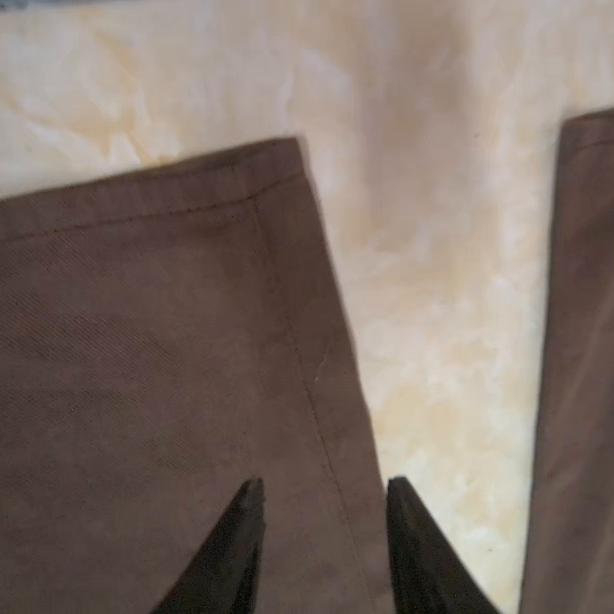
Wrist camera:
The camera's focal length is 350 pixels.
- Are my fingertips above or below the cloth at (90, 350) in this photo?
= below
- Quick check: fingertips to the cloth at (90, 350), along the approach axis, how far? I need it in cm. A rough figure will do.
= 5
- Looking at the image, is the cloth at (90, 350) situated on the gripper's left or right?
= left
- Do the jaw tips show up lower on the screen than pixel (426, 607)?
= no
